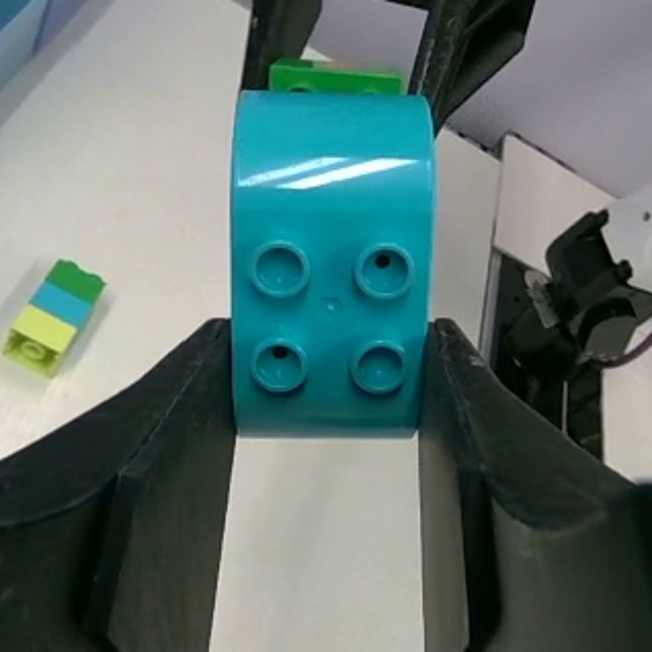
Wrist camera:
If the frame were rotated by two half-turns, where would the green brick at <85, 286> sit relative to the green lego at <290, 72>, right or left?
left
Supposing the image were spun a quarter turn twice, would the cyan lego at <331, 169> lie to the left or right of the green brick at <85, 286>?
left
